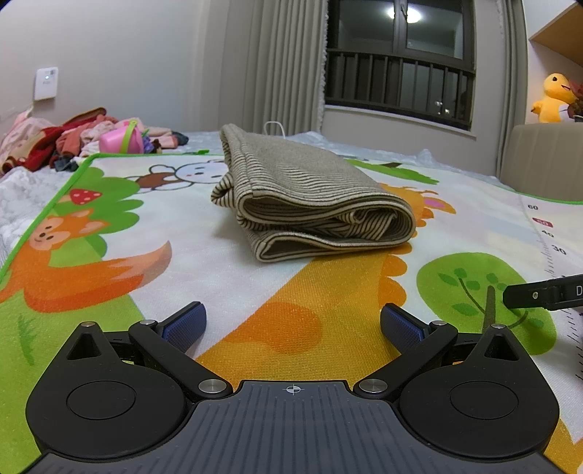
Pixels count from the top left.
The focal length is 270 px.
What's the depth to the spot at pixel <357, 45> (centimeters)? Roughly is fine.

187 centimeters from the camera.

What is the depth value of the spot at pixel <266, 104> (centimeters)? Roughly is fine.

Roughly 217 centimeters from the viewpoint.

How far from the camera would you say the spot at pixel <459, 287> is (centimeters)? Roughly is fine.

The depth is 19 centimeters.

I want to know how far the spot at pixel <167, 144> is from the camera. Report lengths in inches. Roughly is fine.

33 inches from the camera.

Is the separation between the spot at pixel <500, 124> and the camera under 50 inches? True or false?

false

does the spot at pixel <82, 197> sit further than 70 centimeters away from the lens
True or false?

false

